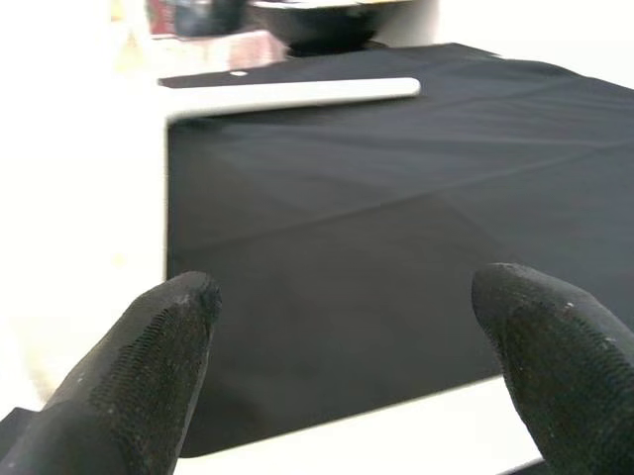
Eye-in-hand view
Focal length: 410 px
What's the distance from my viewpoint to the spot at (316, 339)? roughly 9.2 in
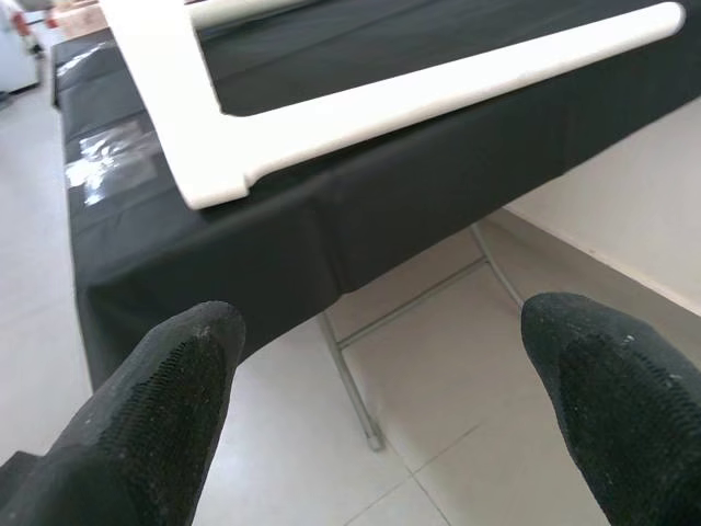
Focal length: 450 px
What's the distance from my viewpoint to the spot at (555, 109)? roughly 15.5 in
